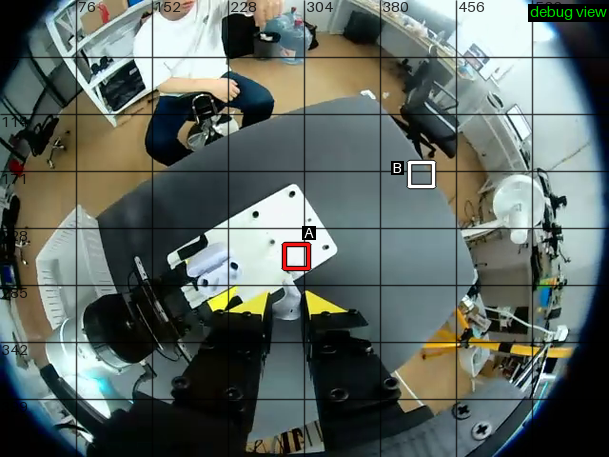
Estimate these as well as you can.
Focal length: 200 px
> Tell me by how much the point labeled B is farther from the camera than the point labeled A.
About 9.4 centimeters.
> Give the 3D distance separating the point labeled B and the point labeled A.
About 40.4 centimeters.
